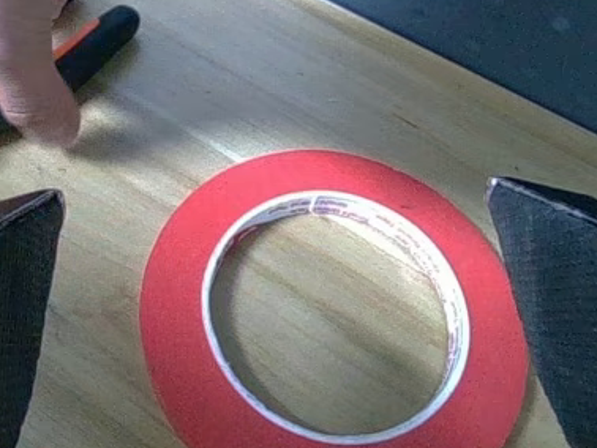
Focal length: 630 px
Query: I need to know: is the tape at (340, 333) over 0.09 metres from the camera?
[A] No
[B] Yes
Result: B
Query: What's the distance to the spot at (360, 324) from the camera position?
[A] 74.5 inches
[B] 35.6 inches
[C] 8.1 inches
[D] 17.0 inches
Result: C
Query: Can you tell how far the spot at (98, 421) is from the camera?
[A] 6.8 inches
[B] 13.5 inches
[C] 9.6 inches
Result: A
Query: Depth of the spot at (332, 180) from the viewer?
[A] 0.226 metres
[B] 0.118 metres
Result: A
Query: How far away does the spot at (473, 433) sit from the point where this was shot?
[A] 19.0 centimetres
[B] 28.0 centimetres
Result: A
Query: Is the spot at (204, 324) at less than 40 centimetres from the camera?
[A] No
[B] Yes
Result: B
